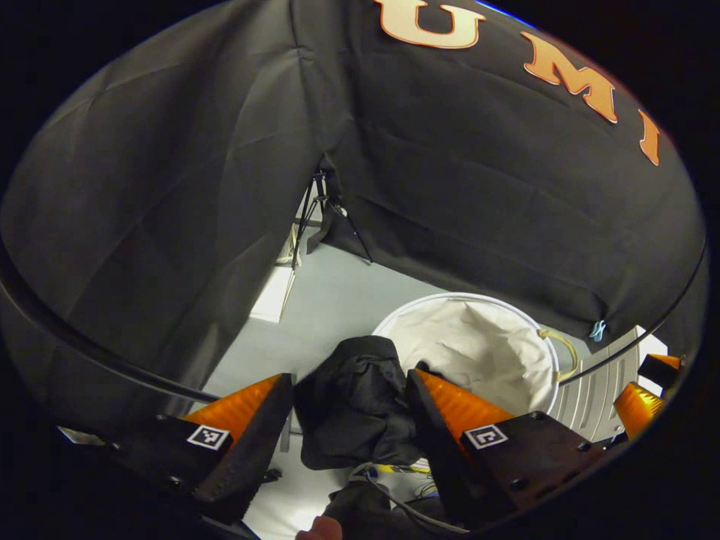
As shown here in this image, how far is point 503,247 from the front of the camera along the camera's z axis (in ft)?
2.68

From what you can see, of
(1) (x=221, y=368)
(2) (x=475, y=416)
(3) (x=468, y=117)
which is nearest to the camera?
(2) (x=475, y=416)

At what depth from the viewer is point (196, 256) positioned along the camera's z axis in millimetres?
579

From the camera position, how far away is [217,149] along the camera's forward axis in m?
0.46

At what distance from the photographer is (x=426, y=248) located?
39.22 inches

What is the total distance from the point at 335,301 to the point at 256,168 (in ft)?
2.44

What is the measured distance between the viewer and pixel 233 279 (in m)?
0.77

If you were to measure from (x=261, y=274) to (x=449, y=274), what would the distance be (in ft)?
2.75

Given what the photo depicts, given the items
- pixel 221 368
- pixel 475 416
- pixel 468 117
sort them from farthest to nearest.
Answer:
pixel 221 368 > pixel 468 117 > pixel 475 416

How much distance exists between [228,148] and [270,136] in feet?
0.48

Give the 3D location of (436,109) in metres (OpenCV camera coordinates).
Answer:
(0.228, -0.521, 0.513)

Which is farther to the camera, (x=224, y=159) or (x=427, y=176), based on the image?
(x=427, y=176)

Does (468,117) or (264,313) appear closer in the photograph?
(468,117)

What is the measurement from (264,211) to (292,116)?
0.38 meters

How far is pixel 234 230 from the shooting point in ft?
2.19

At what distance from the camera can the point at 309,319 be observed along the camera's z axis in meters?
1.06

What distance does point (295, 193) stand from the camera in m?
0.82

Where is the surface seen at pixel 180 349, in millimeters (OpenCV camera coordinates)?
(-628, 321, 624)

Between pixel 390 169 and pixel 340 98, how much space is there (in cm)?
33.4

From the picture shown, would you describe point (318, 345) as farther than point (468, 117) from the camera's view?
Yes

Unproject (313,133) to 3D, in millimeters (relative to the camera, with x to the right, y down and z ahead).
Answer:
(-155, -547, 703)

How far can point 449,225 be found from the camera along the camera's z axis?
2.798ft

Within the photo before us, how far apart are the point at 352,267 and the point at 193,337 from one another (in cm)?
81.8
